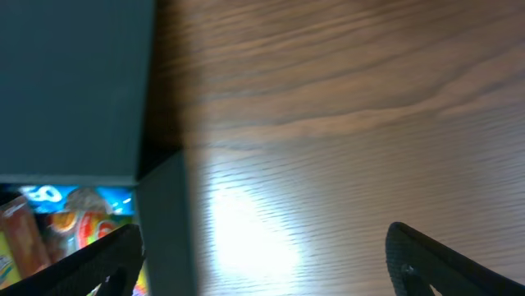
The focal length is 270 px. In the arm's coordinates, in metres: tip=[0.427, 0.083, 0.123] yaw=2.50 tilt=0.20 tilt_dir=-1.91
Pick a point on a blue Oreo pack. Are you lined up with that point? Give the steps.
Blue Oreo pack: pixel (52, 198)
Spot straight below the gripper: (270, 150)
Gap right in the image ~ -0.165 m
Gap up in the image ~ -0.031 m
Image right, in the arm's axes = (cos(yaw), sin(yaw)) = (cos(2.50), sin(2.50)) = (-0.801, 0.598)
Image up, in the arm's axes = (-sin(yaw), cos(yaw)) = (-0.598, -0.801)
Move = gap right * image right + gap up * image up = -0.165 * (-0.801, 0.598) + (-0.031) * (-0.598, -0.801) = (0.151, -0.074) m
Goal = tip + move = (0.427, 0.083) + (0.151, -0.074) = (0.578, 0.009) m
Distance to move = sqrt(0.151**2 + (-0.074)**2) = 0.168 m
Lined up (within 0.02 m)? 0.168 >= 0.02, so no
